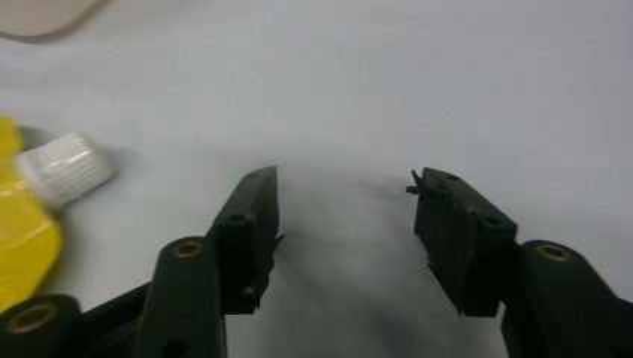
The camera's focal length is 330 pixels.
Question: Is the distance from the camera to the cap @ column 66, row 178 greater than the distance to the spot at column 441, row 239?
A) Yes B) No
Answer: A

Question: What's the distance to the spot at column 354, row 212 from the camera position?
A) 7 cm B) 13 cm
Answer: B

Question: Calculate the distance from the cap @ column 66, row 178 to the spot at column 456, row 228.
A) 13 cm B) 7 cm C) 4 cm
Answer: A

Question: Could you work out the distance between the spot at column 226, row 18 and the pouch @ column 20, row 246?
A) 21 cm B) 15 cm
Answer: B

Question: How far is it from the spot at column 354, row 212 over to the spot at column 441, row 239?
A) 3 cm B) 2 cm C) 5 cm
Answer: C

